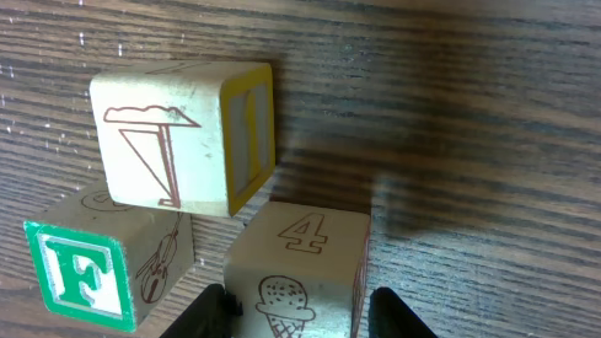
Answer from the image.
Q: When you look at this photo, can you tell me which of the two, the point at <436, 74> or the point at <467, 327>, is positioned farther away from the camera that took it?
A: point at <467, 327>
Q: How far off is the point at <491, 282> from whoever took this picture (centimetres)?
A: 10.7
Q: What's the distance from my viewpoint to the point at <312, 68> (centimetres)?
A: 9.9
